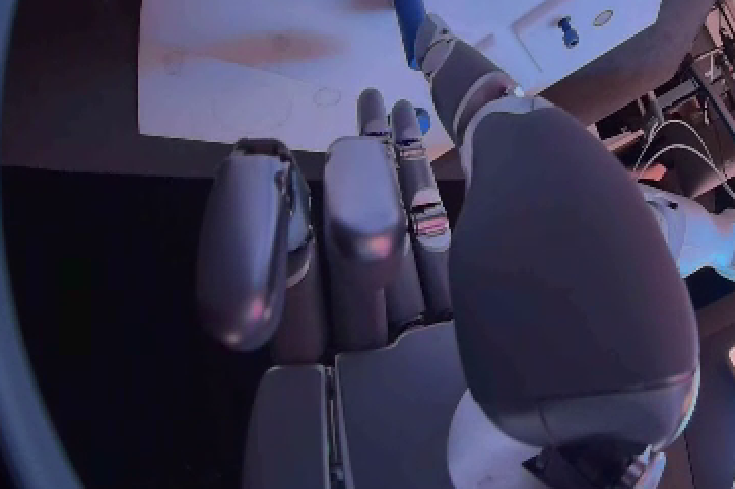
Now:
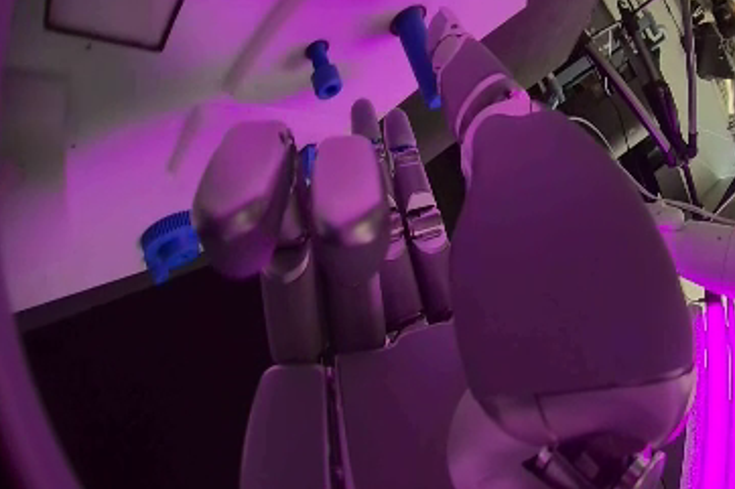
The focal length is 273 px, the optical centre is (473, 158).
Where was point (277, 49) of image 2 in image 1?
[545, 16]
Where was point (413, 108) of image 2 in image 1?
[568, 87]
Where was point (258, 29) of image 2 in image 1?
[544, 3]
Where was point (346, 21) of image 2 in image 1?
[577, 12]
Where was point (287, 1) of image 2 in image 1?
out of view
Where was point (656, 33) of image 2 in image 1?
out of view
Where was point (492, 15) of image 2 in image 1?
[635, 26]
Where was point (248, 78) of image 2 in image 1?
[524, 27]
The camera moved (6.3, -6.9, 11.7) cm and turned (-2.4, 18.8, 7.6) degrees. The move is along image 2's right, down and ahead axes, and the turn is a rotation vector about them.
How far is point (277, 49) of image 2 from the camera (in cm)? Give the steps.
Match in image 1: (545, 16)
Lens distortion: too large to triangulate
Depth ~ 9.9 cm
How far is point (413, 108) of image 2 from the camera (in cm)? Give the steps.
Match in image 1: (568, 87)
Lens distortion: too large to triangulate
Depth ~ 29.6 cm
